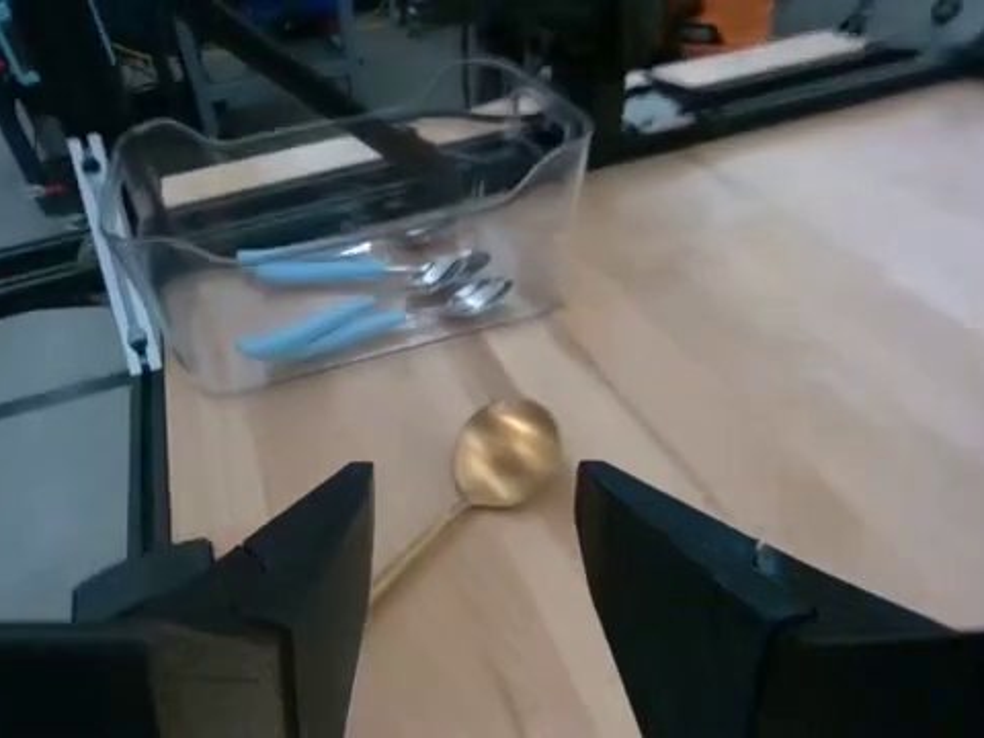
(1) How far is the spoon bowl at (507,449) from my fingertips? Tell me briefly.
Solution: Measured from the fingertips, the spoon bowl at (507,449) is 184 millimeters away.
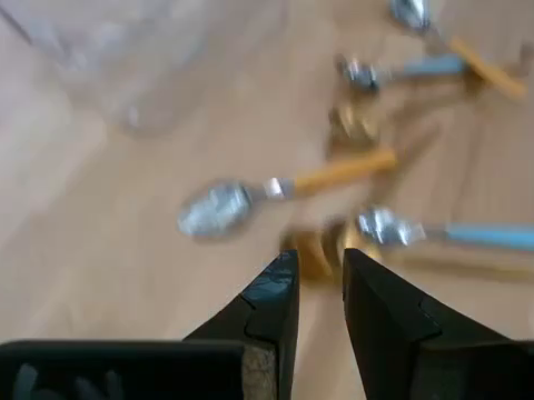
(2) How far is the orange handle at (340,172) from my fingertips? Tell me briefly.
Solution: Measured from the fingertips, the orange handle at (340,172) is 203 millimeters away.
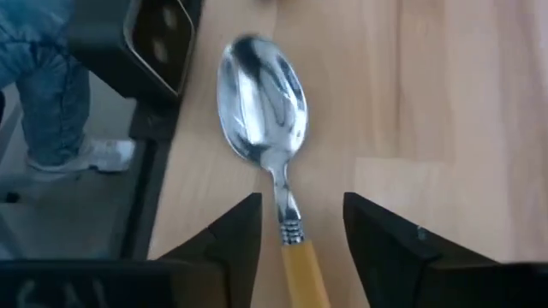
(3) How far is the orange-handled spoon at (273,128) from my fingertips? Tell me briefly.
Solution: Measured from the fingertips, the orange-handled spoon at (273,128) is 39 millimeters away.
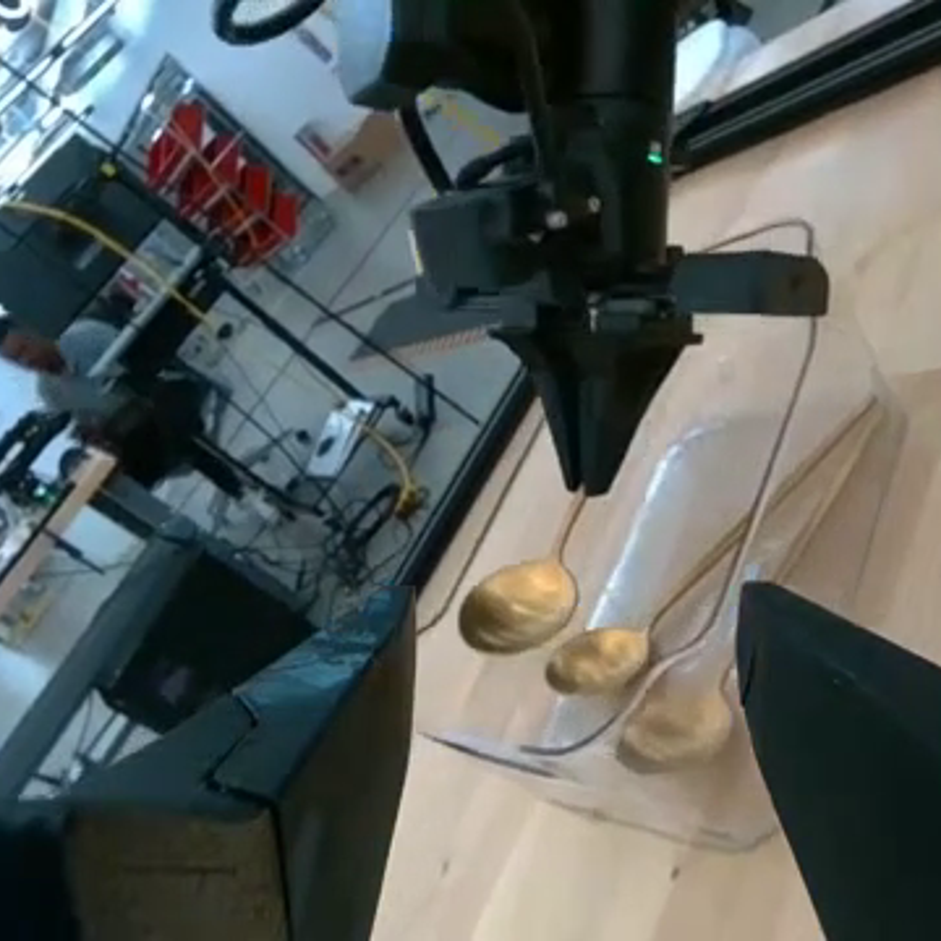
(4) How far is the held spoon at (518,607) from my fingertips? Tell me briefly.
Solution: Measured from the fingertips, the held spoon at (518,607) is 225 millimeters away.
